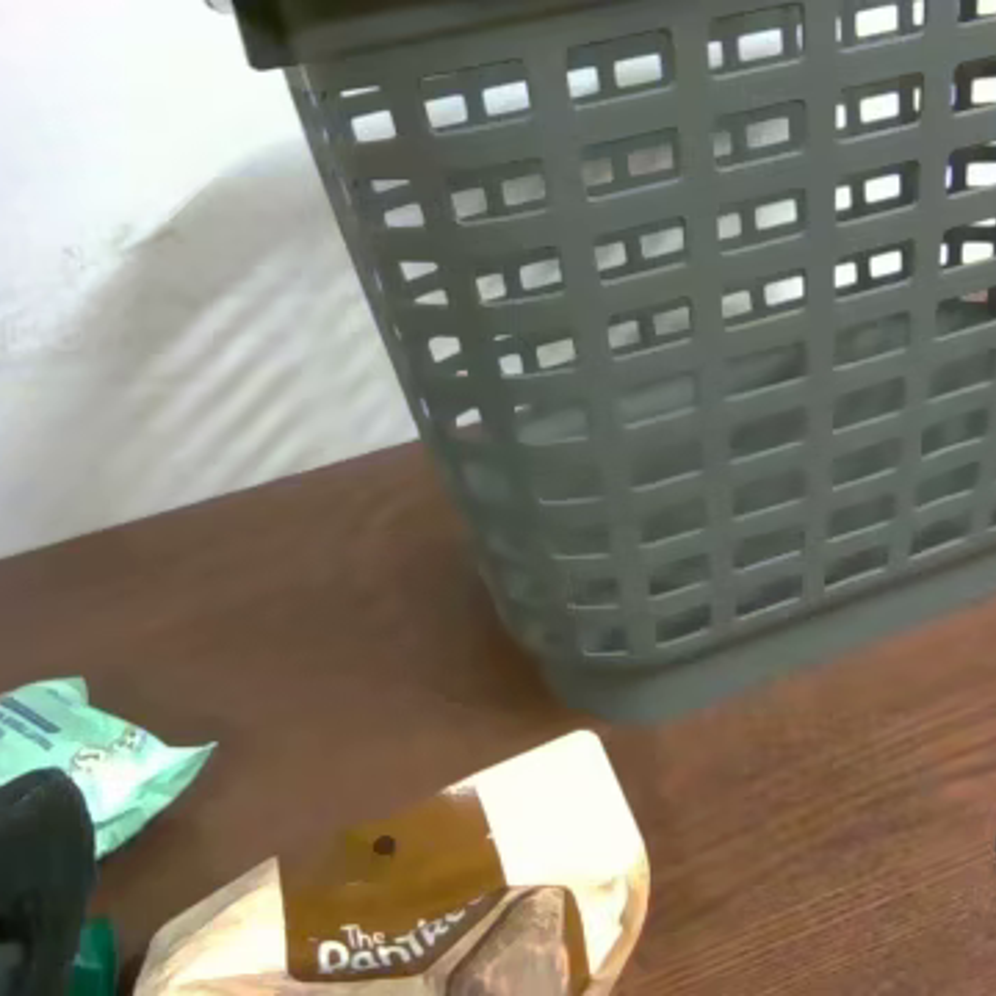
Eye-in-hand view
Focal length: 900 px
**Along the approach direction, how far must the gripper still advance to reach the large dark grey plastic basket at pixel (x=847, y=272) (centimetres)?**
20.3 cm

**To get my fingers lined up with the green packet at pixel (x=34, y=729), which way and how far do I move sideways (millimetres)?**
210 mm left

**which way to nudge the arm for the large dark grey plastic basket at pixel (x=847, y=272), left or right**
right

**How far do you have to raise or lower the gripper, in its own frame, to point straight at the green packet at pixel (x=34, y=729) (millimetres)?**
162 mm down

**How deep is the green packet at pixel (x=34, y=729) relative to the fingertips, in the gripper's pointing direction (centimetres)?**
20.3 cm

